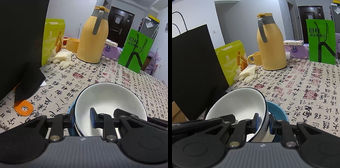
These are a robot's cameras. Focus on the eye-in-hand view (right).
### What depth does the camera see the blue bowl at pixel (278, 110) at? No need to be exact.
18cm

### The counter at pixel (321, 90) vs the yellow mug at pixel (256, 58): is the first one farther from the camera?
no

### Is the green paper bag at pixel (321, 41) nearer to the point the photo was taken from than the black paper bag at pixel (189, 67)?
no

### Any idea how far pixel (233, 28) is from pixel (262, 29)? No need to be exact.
360cm

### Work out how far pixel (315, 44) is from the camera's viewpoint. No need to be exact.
45cm

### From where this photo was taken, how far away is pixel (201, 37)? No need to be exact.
31cm

